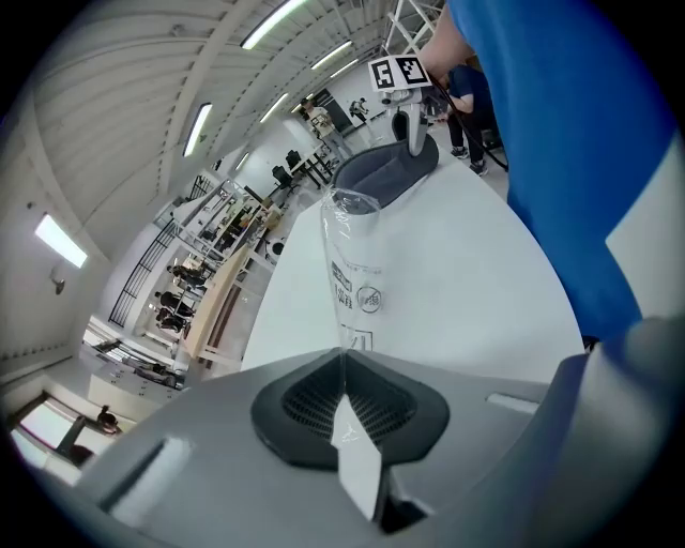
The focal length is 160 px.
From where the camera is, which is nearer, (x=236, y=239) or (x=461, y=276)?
(x=461, y=276)

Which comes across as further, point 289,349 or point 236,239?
point 236,239

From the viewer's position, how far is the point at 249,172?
502.0 cm

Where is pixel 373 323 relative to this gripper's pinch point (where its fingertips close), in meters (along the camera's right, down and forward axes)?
(0.037, 0.020, 0.103)

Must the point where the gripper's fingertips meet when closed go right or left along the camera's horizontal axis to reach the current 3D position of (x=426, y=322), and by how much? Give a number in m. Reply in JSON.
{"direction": "right", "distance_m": 0.093}

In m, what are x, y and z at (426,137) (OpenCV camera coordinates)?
(0.179, -0.276, 0.253)

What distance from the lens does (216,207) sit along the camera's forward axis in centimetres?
311.6

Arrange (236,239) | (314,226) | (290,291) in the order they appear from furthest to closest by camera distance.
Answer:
(236,239), (314,226), (290,291)

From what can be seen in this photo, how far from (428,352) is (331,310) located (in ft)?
0.558

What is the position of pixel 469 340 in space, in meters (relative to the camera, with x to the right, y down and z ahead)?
(0.133, 0.073, 0.132)

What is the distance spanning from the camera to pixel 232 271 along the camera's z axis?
3.929 ft

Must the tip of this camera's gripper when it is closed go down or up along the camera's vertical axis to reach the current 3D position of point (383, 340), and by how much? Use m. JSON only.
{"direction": "down", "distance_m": 0.036}

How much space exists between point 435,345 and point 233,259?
160.7 cm

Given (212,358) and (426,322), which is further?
(212,358)

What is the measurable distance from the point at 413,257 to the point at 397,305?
79 mm

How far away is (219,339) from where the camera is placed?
263.3 centimetres

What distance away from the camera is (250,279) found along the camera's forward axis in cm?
313.1

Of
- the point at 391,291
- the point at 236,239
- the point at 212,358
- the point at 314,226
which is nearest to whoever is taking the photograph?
the point at 391,291

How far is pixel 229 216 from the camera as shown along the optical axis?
11.286ft

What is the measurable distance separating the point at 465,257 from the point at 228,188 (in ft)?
16.376

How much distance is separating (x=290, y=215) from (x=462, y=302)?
4.071 meters

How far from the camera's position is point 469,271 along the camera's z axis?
0.167 meters

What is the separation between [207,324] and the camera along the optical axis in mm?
924

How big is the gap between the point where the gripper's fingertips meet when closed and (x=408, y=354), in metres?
0.098

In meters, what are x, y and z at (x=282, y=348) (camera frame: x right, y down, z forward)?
(-0.117, 0.158, 0.297)

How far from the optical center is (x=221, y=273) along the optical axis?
56.67 inches

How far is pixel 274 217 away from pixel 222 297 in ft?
11.488
